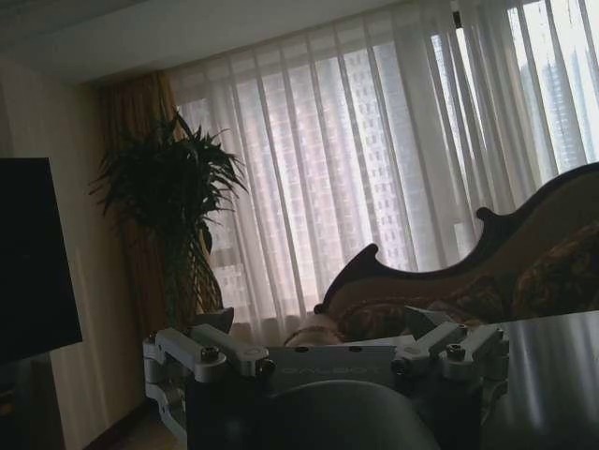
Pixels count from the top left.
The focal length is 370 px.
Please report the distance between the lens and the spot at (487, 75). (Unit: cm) approximately 226 centimetres
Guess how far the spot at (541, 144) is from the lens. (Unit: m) approximately 2.22 metres
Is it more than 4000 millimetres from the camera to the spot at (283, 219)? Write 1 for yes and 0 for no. 0
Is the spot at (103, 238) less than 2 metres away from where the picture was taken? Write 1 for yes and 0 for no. 0
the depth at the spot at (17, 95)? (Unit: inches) approximately 76 inches
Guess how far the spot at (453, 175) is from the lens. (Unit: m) approximately 2.29 metres
